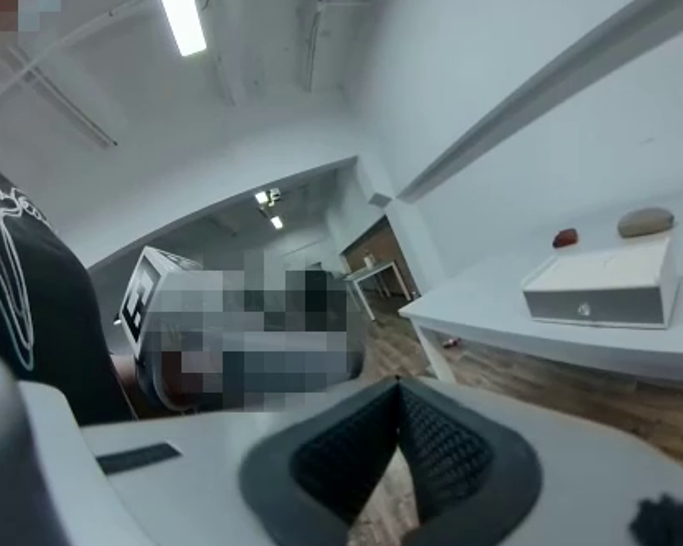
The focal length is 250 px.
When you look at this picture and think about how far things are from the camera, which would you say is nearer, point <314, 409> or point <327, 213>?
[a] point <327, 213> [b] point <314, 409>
b
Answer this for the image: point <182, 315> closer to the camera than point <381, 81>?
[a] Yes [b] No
a
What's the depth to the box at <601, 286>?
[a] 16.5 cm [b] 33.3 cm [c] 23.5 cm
c
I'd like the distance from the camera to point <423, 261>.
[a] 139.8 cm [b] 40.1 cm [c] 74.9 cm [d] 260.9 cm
d
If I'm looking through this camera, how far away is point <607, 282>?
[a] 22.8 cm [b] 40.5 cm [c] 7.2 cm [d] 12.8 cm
a
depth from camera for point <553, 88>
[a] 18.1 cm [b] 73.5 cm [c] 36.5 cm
b
